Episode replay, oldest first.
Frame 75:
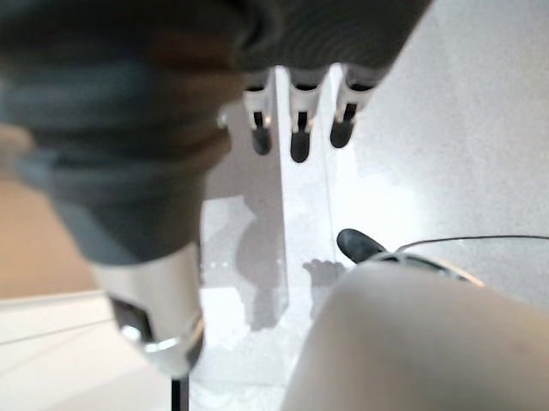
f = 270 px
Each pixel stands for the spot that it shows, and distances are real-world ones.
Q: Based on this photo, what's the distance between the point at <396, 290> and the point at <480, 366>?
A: Approx. 5 centimetres.
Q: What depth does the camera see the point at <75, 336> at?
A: Approx. 44 centimetres.
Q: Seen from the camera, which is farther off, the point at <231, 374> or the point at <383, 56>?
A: The point at <231, 374>.
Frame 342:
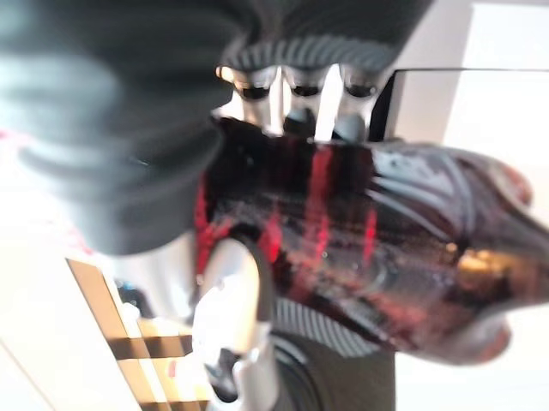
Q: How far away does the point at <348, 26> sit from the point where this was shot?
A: Approx. 6 centimetres.
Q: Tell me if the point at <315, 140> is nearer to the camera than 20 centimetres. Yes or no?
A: Yes.
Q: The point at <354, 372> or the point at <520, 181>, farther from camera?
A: The point at <354, 372>.
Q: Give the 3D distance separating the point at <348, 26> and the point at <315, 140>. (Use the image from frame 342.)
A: Approx. 4 centimetres.
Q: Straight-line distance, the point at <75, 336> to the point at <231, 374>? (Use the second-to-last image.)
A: Approx. 38 centimetres.
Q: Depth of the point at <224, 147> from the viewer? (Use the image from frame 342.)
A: Approx. 10 centimetres.
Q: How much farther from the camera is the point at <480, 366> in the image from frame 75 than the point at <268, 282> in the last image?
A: 2 centimetres.
